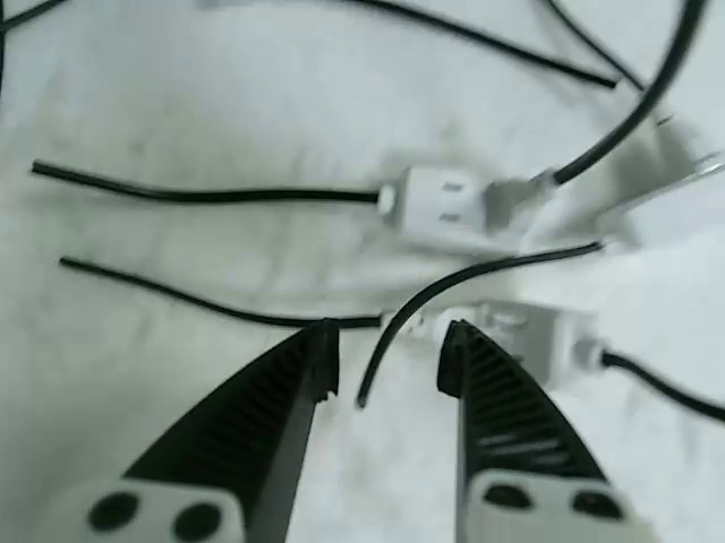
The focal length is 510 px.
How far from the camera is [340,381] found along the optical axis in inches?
8.08

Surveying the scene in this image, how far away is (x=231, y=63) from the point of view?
0.215 meters

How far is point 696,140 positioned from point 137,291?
0.761ft

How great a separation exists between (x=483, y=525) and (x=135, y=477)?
5.4 cm

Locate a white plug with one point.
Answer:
[522,329]

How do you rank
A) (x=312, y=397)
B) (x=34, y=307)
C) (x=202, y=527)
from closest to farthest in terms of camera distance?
(x=202, y=527)
(x=312, y=397)
(x=34, y=307)

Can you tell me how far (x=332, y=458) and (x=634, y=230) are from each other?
5.91 inches

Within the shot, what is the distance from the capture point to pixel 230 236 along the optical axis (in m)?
0.208

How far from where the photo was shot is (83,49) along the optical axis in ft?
0.700

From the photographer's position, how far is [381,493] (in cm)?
20.3

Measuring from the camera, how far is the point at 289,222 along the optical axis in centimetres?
21.0

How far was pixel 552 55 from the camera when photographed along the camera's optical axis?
0.221 meters

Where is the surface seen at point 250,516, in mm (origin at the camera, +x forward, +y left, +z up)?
(75, 18, -36)

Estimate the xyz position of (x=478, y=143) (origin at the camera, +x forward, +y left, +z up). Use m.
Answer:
(0.215, -0.045, 0.054)

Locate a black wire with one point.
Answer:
(384, 341)

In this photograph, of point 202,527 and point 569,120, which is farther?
point 569,120

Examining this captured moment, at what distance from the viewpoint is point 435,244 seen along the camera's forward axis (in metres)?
0.206

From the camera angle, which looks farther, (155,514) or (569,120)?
(569,120)

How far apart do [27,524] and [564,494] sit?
0.216 metres
